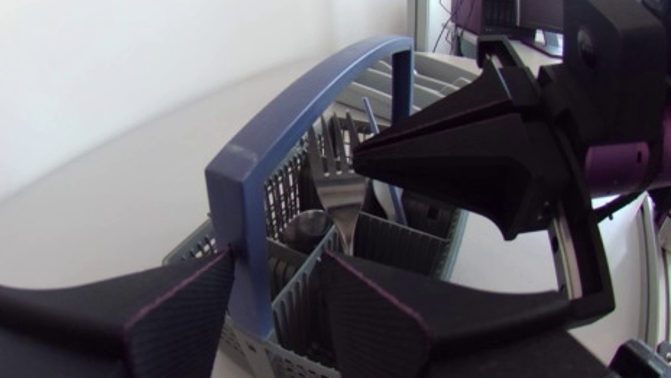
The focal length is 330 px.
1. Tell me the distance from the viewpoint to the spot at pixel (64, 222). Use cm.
Approx. 34.9 centimetres.
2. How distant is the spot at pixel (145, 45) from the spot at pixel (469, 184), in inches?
Approx. 25.9 inches.
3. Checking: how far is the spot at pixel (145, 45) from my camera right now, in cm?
Approx. 53.3 centimetres.
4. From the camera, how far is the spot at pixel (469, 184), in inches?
Approx. 5.1 inches.
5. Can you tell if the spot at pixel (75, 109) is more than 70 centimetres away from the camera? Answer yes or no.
No.
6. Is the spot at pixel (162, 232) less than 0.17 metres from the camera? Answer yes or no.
No.
